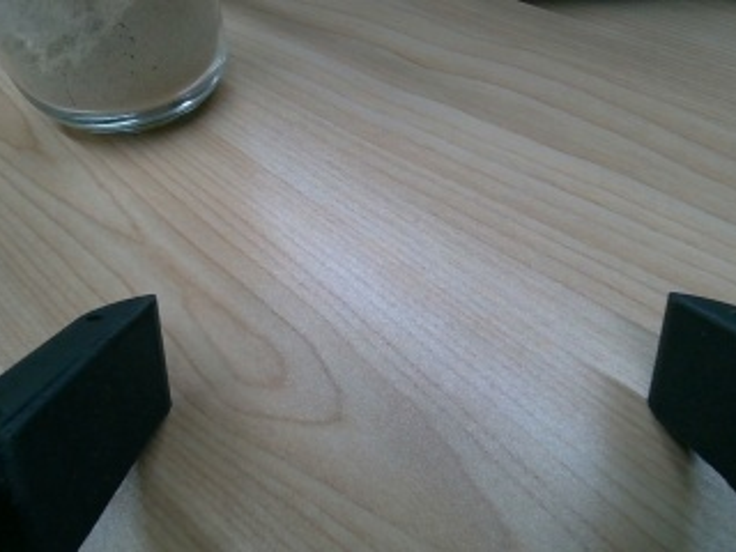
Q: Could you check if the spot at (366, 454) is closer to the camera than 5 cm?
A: no
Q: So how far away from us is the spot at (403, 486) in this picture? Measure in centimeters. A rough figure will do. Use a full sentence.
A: The range from the camera to the spot at (403, 486) is 11 cm.
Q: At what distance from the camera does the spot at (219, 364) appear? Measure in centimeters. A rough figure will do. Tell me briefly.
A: The depth of the spot at (219, 364) is 12 cm.
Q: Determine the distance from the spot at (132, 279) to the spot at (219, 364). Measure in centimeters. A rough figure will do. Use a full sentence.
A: The real-world distance between the spot at (132, 279) and the spot at (219, 364) is approximately 4 cm.
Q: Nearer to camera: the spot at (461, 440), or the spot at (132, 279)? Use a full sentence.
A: Of the spot at (461, 440) and the spot at (132, 279), the shallower in depth is the spot at (461, 440).
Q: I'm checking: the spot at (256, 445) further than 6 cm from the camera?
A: yes
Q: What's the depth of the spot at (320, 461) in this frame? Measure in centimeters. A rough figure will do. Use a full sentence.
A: From the viewpoint of this photo, the spot at (320, 461) is 11 cm away.
